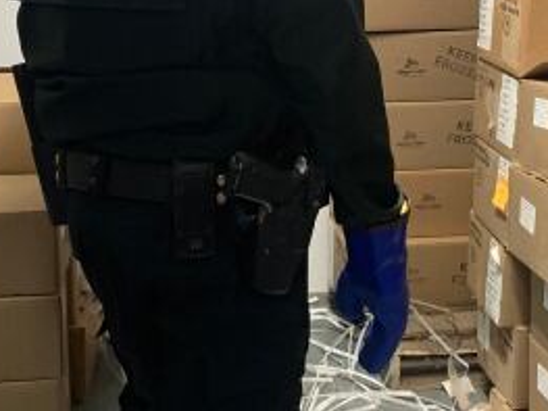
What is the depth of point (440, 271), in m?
3.672
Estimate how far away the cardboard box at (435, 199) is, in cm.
366.2
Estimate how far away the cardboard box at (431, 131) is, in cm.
363.5
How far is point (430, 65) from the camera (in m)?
3.611
